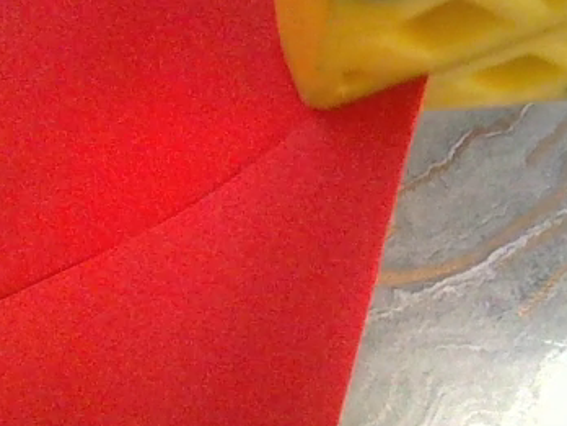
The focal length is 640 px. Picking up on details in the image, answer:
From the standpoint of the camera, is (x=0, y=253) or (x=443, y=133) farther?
(x=443, y=133)

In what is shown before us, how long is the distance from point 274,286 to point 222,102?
0.113ft

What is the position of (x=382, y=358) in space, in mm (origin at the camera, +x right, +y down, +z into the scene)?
(17, 25, 111)

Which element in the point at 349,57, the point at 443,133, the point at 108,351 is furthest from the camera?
the point at 443,133

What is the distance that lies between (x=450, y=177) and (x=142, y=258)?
0.058 meters

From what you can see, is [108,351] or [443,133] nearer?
[108,351]

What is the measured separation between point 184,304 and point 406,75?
48 millimetres

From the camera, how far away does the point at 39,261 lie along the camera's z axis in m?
0.101

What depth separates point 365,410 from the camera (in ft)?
0.355

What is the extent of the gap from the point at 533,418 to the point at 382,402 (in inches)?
1.07

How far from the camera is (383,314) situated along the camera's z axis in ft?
0.369

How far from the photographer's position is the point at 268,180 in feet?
0.358

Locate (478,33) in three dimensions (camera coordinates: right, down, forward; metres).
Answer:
(0.021, -0.019, 0.073)

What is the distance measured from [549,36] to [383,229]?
43mm

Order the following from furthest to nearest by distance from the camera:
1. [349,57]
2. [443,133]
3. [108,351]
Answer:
1. [443,133]
2. [108,351]
3. [349,57]

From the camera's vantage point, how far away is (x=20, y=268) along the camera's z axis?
10.0 centimetres

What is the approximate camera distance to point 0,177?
103 mm

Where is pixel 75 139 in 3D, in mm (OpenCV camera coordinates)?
(-36, -13, 107)

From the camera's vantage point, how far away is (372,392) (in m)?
0.109

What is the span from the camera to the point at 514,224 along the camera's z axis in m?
0.122

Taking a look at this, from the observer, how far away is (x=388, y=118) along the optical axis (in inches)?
4.24

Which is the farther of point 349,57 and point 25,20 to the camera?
point 25,20

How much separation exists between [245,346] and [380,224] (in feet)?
0.099
